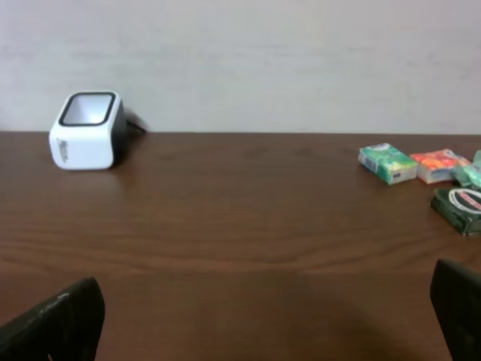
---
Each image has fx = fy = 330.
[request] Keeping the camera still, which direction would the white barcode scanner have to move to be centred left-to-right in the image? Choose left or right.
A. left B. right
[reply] B.
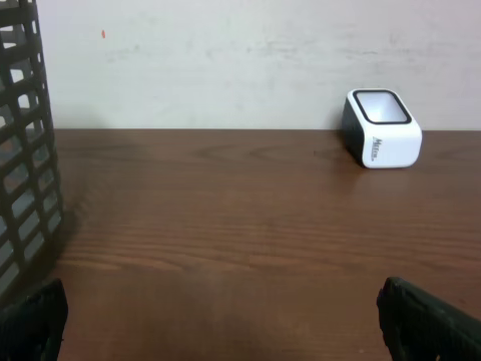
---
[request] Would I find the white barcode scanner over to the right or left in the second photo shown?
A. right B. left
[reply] A.
